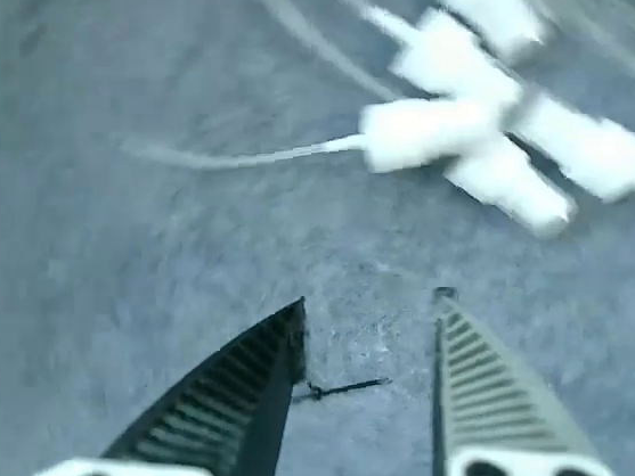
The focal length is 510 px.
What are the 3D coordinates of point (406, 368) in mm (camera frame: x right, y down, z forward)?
(38, 56, 218)

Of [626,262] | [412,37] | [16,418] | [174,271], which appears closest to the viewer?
[412,37]

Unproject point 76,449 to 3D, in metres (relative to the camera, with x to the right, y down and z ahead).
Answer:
(-0.125, 0.110, 0.272)

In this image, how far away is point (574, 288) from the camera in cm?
19.3

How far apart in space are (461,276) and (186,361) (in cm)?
13.0

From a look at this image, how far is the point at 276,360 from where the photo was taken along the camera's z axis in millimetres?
108

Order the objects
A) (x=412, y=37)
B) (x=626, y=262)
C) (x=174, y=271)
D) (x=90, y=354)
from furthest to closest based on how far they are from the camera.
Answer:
(x=90, y=354) > (x=174, y=271) > (x=626, y=262) > (x=412, y=37)

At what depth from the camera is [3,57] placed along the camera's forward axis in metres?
0.211

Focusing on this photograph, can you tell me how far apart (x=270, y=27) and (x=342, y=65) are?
29mm

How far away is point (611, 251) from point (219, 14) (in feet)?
0.545

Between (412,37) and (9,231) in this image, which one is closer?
(412,37)

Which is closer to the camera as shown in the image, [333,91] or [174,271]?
[333,91]

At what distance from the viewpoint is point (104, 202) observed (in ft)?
0.725

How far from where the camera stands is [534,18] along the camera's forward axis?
0.157 metres

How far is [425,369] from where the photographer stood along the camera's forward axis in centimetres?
21.7

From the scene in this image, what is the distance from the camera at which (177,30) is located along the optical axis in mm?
193

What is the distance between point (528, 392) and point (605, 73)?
12.5 centimetres

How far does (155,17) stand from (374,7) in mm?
81

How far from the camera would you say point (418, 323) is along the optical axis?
21.0 cm

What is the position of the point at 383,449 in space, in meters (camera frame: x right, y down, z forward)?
(0.030, 0.096, 0.235)

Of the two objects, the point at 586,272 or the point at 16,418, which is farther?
the point at 16,418

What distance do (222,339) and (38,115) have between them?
4.78 inches

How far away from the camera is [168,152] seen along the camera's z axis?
0.683 feet
